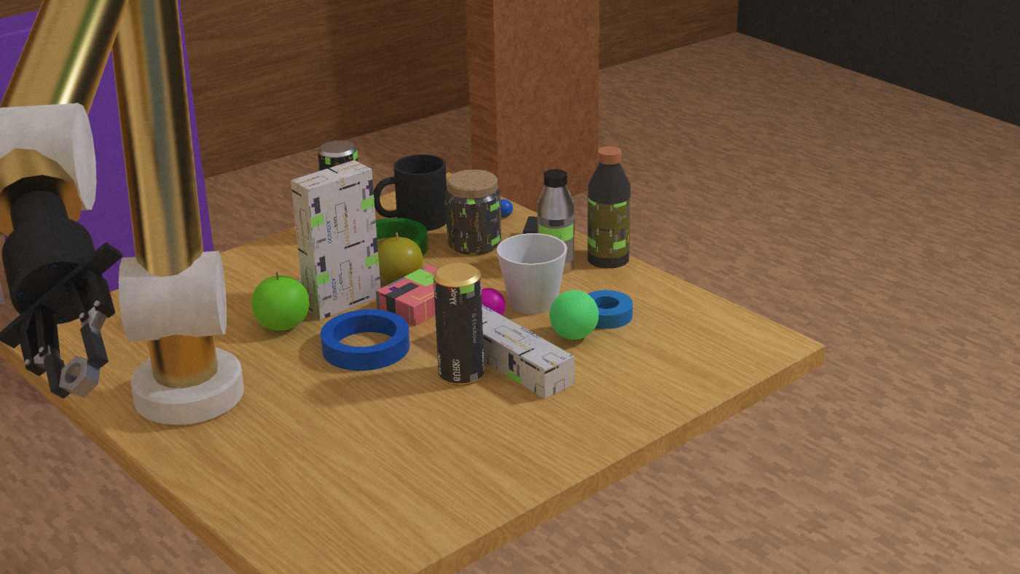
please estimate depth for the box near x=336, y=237 I'd estimate 6 ft.
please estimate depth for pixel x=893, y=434 I'd estimate 10 ft.
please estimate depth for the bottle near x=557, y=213 I'd estimate 6 ft.
